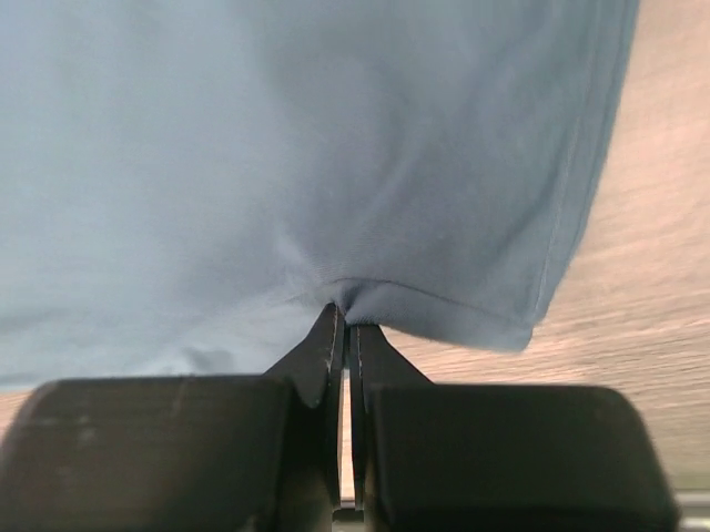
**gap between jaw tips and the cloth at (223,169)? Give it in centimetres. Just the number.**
9.7

